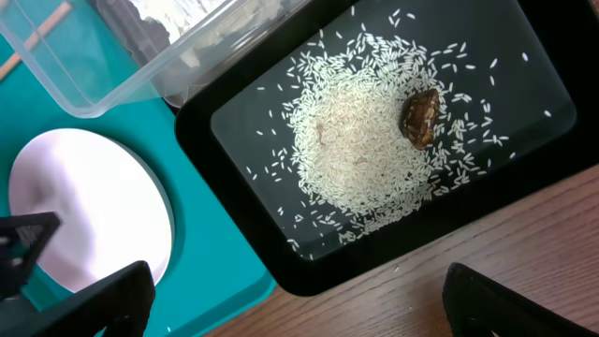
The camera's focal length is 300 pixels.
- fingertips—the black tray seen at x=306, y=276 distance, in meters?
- 0.192 m
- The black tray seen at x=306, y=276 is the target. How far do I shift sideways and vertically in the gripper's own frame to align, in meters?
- 0.008 m to the right and 0.133 m down
